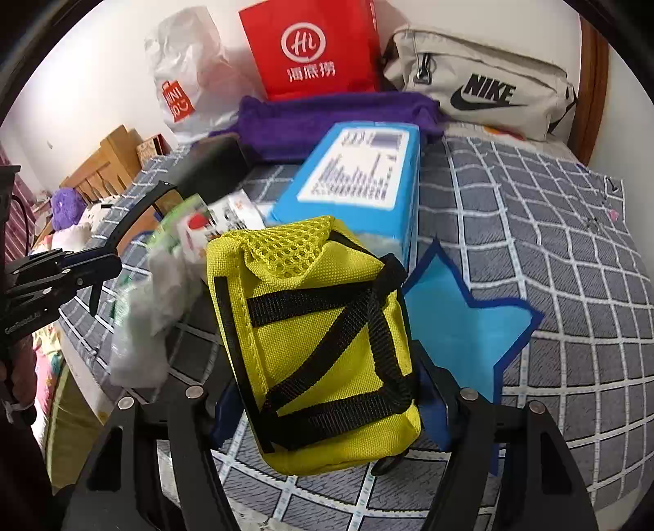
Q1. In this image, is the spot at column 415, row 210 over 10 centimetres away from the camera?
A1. Yes.

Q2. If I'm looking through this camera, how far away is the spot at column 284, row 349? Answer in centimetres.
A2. Roughly 8.3 centimetres.

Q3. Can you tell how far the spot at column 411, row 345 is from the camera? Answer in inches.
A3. Roughly 3.6 inches.

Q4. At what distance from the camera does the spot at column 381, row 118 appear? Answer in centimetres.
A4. Roughly 34.0 centimetres.

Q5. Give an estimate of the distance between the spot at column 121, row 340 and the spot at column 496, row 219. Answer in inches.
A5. Roughly 12.9 inches.

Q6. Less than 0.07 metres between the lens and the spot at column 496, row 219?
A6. No.

